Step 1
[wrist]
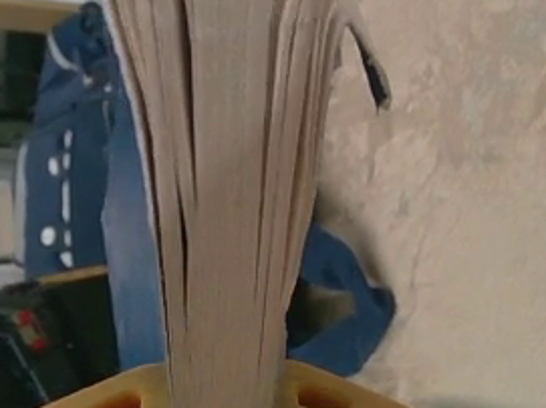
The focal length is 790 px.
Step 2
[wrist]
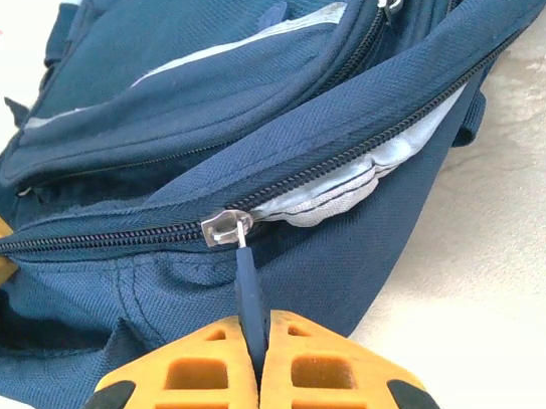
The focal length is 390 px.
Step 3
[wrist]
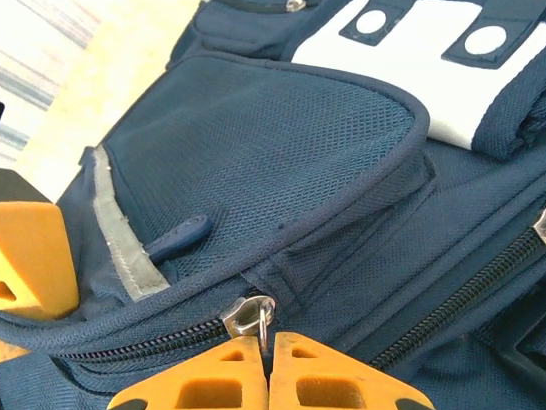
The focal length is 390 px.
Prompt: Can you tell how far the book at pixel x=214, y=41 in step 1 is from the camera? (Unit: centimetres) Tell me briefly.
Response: Around 6.3 centimetres.

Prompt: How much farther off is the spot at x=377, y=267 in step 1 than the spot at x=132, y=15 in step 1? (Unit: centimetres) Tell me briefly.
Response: by 30.8 centimetres

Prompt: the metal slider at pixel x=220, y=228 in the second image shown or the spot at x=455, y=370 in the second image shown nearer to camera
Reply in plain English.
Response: The metal slider at pixel x=220, y=228 in the second image shown, it seems.

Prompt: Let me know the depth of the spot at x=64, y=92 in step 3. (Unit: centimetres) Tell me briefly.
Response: 59.5 centimetres, roughly.

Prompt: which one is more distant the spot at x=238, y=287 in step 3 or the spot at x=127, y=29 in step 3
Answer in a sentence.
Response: The spot at x=127, y=29 in step 3 is farther.

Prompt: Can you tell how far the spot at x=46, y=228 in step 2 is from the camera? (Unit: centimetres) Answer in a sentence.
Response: It's 12.9 centimetres away.

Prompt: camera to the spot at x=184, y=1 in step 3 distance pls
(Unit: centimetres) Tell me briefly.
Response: Somewhere near 48.7 centimetres.

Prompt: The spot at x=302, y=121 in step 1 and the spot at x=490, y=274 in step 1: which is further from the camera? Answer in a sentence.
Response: My answer is the spot at x=490, y=274 in step 1.

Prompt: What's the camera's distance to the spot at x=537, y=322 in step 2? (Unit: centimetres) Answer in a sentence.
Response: It's about 16.6 centimetres away.

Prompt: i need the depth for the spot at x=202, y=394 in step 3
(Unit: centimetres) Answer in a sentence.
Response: It's about 7.2 centimetres away.

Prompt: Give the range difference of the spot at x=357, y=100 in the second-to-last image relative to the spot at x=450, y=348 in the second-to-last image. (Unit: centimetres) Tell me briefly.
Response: Looks like -5.5 centimetres.

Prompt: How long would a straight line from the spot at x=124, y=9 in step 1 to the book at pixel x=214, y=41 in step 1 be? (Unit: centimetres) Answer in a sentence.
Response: They're about 0.8 centimetres apart.

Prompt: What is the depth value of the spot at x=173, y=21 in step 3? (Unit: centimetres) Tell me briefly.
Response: Estimated at 48.6 centimetres.

